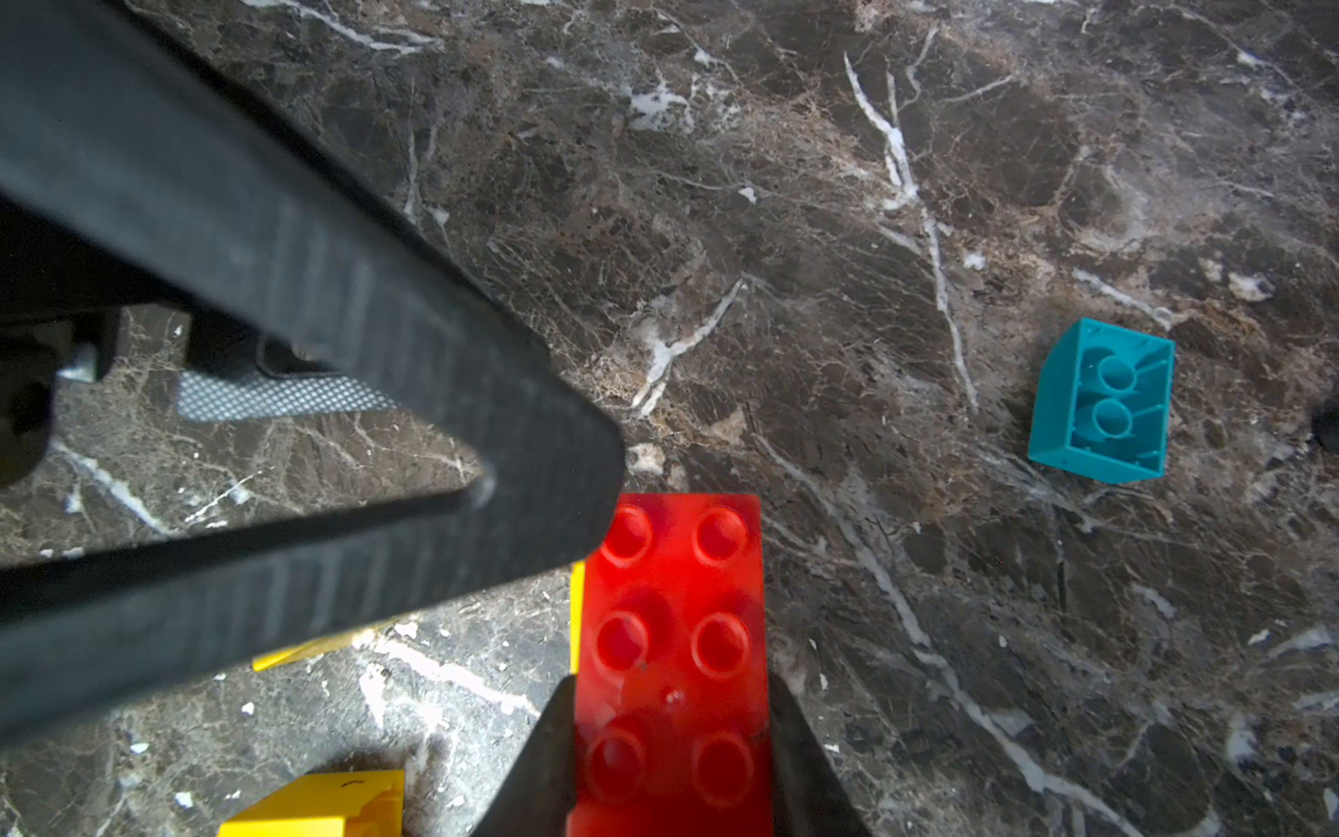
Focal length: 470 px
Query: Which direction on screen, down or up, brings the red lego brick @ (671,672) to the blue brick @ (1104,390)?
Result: up
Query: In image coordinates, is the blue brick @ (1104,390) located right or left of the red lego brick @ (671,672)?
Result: right
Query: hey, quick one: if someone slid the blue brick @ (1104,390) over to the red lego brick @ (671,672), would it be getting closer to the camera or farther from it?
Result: closer
